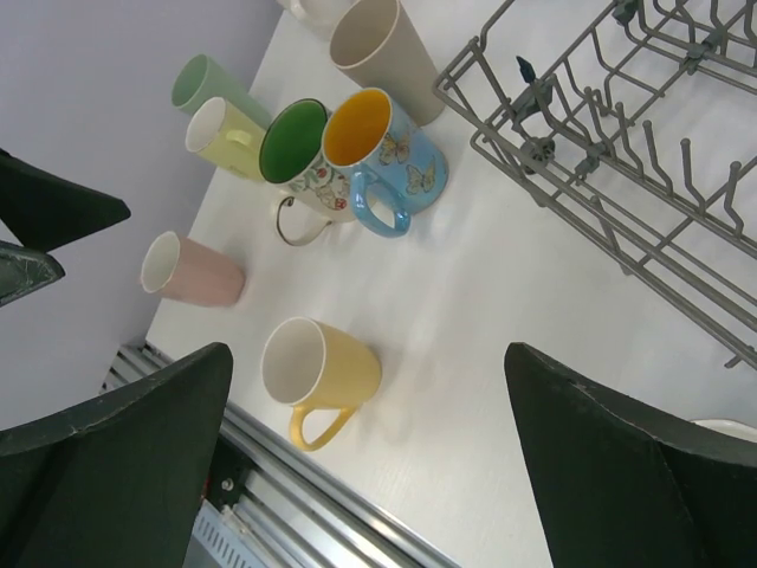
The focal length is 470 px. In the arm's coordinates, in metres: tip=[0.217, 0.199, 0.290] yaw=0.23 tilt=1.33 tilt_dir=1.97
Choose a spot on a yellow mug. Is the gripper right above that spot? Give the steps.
Yellow mug: pixel (298, 372)
Where the gripper would land: (571, 429)
Error right in the image ≈ -0.230 m
Error up in the image ≈ 0.062 m
Image right, in the arm's axes = (cos(yaw), sin(yaw)) = (cos(0.23), sin(0.23)) = (0.974, 0.228)
Image up, in the arm's axes = (-sin(yaw), cos(yaw)) = (-0.228, 0.974)
Move = error right × image right + error up × image up = -0.230 × (0.974, 0.228) + 0.062 × (-0.228, 0.974) = (-0.238, 0.008) m
Target = tip + move = (0.217, 0.199) + (-0.238, 0.008) = (-0.021, 0.207) m
Length of the move = √((-0.238)² + 0.008²) = 0.238 m
Lined up (within 0.02 m)? 0.238 ≥ 0.02, so no
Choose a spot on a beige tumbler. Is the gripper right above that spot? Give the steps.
Beige tumbler: pixel (380, 52)
Where the gripper would land: (571, 429)
Error right in the image ≈ -0.087 m
Error up in the image ≈ 0.331 m
Image right, in the arm's axes = (cos(yaw), sin(yaw)) = (cos(0.23), sin(0.23)) = (0.974, 0.228)
Image up, in the arm's axes = (-sin(yaw), cos(yaw)) = (-0.228, 0.974)
Move = error right × image right + error up × image up = -0.087 × (0.974, 0.228) + 0.331 × (-0.228, 0.974) = (-0.160, 0.303) m
Target = tip + move = (0.217, 0.199) + (-0.160, 0.303) = (0.057, 0.502) m
Length of the move = √((-0.160)² + 0.303²) = 0.343 m
Lined up (within 0.02 m)? 0.343 ≥ 0.02, so no
